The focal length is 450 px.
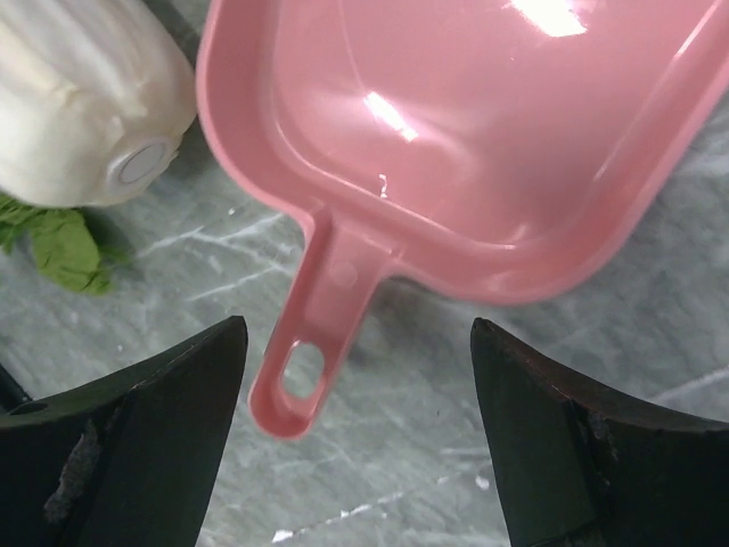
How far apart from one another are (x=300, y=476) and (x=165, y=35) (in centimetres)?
21.6

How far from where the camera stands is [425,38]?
0.141 metres

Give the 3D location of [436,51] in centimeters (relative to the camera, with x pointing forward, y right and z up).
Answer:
(14.2, 2.0, 7.0)

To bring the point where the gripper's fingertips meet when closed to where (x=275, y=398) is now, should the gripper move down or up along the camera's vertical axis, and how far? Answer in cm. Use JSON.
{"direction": "down", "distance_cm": 3.0}

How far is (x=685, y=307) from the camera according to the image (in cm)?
14.6

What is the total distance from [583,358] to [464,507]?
99 mm

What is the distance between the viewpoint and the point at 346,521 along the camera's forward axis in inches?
9.61

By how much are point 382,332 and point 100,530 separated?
0.418ft

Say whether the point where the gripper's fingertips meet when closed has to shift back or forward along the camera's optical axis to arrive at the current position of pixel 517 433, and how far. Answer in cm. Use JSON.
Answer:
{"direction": "back", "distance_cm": 5.1}

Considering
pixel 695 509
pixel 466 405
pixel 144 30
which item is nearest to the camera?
pixel 695 509

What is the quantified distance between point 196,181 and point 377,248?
99mm

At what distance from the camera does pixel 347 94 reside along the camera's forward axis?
0.156 metres

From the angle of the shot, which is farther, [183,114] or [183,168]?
[183,168]

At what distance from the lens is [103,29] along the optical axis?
0.131m

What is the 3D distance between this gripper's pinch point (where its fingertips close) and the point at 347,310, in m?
0.006

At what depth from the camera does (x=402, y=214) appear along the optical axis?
16.3cm

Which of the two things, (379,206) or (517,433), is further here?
(379,206)

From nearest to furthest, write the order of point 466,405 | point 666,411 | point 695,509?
point 695,509 → point 666,411 → point 466,405

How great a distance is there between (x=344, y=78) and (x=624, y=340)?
0.440 feet

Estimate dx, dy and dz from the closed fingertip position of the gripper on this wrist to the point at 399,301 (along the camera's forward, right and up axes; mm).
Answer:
(33, 16, 6)

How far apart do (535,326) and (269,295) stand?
4.51 inches

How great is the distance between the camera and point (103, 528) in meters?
0.074

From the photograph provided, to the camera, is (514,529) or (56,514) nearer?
(56,514)

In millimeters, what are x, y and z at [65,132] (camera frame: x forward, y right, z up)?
(127, -88, 40)

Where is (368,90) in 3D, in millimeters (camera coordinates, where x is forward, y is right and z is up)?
(154, -2, 62)

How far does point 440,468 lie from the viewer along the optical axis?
0.680 ft

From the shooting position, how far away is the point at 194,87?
6.20 inches
